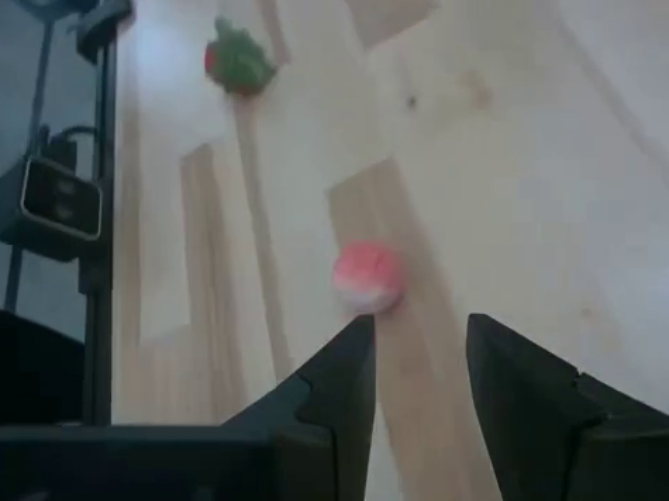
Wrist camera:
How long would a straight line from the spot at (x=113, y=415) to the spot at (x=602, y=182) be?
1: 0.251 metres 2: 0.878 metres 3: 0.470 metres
1
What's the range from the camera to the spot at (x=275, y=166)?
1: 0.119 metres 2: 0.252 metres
2
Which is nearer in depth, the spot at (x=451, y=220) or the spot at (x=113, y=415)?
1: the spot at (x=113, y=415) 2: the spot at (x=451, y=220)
2
